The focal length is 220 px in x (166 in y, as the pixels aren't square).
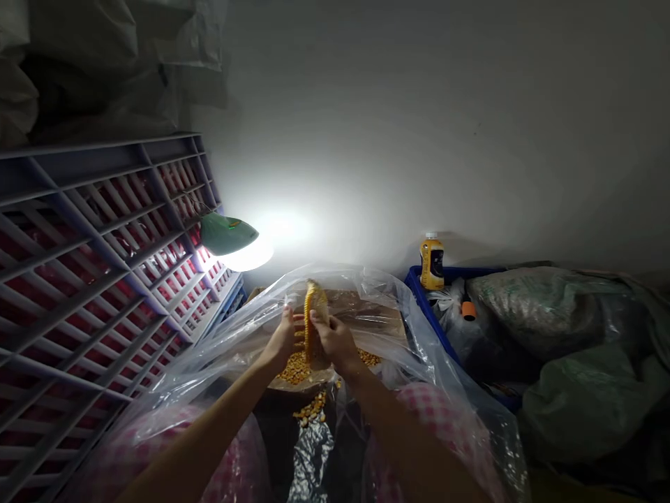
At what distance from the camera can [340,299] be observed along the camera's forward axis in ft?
2.334

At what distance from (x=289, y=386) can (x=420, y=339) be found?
0.992ft

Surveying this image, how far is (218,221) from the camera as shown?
0.387m

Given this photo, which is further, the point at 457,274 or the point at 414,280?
the point at 457,274

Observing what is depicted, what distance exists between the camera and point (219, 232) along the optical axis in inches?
15.24

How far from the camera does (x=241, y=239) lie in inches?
16.15

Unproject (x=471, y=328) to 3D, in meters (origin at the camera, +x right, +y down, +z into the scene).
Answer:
(0.337, 0.252, 0.524)

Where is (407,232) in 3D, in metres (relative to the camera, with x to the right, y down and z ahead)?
(0.297, -0.106, 0.883)

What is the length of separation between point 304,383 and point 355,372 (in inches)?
10.67

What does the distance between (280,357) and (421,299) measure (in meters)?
0.415

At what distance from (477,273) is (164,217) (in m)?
0.845

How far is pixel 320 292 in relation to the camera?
0.380 metres

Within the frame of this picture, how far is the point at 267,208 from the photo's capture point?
0.652 meters

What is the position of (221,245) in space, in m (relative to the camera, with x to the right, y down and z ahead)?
(-0.197, -0.015, 0.392)

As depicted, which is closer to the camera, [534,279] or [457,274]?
[534,279]

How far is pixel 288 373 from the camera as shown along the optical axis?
0.655 metres

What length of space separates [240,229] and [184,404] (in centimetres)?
33.3

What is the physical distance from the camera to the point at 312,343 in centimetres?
34.3

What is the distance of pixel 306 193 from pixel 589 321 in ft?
2.619

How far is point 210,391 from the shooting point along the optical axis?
334 millimetres
